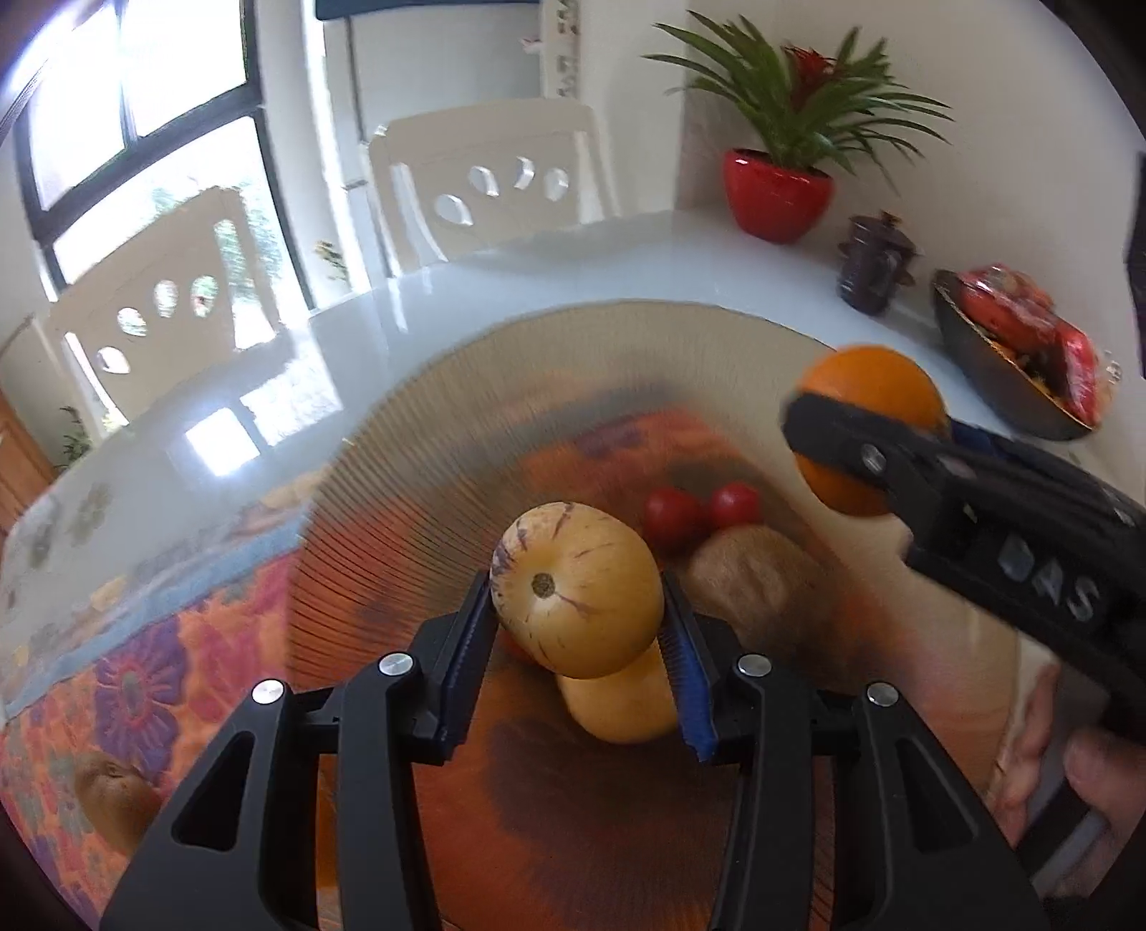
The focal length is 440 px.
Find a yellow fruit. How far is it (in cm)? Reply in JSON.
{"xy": [574, 580], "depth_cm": 9.4}
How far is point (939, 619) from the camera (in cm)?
15.1
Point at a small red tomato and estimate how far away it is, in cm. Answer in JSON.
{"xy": [734, 505], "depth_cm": 18.5}
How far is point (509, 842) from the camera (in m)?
0.12
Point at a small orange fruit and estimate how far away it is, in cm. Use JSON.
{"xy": [877, 379], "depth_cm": 11.0}
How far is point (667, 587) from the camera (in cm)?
10.7
